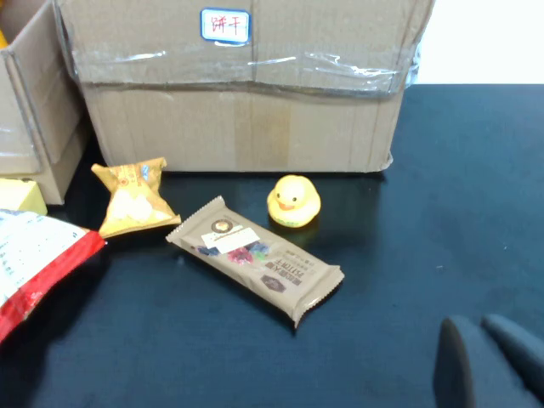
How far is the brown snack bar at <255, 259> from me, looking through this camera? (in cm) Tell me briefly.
It's about 40.4 centimetres away.
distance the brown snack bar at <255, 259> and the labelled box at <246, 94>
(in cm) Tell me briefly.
It comes to 14.5 centimetres.
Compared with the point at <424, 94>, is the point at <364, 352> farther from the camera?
No
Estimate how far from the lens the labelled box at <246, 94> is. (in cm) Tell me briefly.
Around 44.6 centimetres.
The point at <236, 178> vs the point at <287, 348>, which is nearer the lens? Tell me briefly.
The closer one is the point at <287, 348>.
